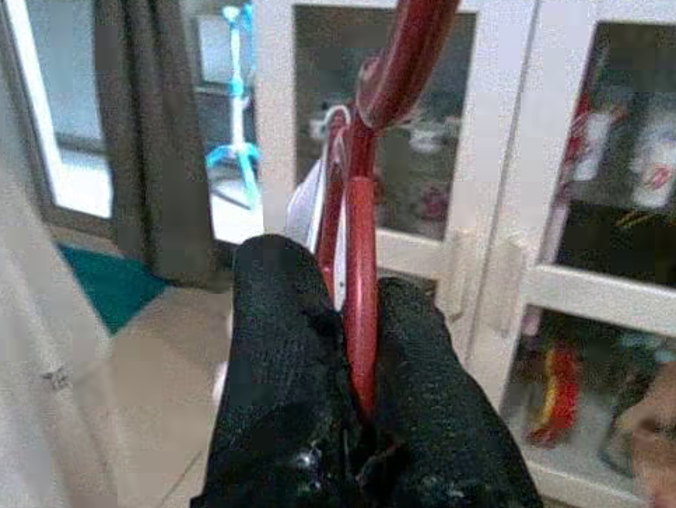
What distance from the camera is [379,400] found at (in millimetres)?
66

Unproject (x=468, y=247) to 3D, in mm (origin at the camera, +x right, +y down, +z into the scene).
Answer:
(180, -10, 806)

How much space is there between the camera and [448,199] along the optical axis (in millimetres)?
833

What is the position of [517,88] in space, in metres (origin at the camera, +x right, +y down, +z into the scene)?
(0.211, -0.197, 0.683)

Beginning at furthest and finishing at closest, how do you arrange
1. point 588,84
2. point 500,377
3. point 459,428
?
point 500,377 > point 588,84 > point 459,428

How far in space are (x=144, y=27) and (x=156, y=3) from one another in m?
0.053

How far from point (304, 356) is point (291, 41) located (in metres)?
0.751

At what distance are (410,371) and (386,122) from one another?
0.105 ft

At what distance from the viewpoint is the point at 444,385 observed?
67 millimetres

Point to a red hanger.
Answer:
(402,39)

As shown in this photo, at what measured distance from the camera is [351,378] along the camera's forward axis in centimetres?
6.8

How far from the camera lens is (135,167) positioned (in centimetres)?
130.9

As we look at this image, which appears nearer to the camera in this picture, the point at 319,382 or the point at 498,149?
the point at 319,382

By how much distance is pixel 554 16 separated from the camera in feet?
2.075

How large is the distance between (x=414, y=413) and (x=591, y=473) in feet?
3.512

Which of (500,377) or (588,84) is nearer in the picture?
(588,84)

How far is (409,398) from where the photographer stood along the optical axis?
2.56 inches

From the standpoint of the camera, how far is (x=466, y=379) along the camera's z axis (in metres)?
0.071
